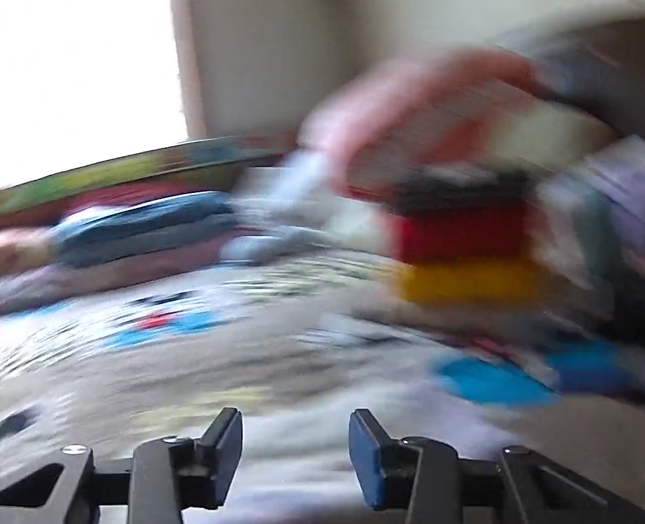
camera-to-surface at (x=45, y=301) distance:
112.3 cm
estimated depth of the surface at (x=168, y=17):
172.0 cm
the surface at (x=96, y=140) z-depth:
173.4 cm
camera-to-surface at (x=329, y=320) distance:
65.1 cm
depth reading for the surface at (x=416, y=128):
101.5 cm
